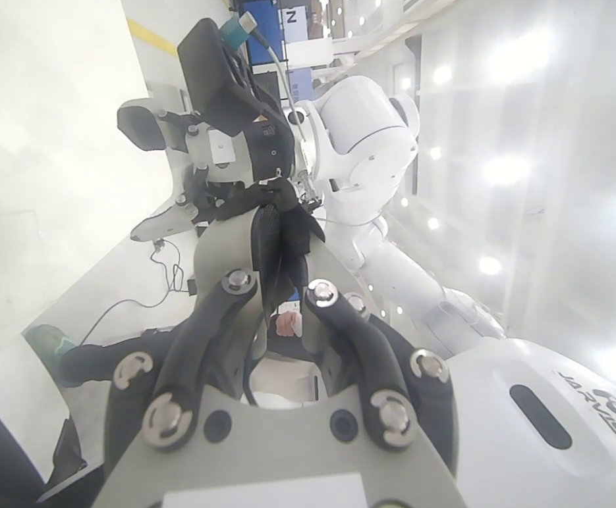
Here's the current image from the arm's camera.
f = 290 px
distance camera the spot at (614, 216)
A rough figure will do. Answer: About 3.3 meters
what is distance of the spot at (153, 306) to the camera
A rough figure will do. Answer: About 1.7 meters
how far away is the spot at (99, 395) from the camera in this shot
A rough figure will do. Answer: About 1.3 meters
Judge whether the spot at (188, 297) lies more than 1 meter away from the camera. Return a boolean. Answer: True
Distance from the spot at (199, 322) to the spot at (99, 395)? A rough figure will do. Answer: About 1.6 meters
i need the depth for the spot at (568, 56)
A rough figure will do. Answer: About 3.3 meters
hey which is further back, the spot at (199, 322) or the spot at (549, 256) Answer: The spot at (549, 256)
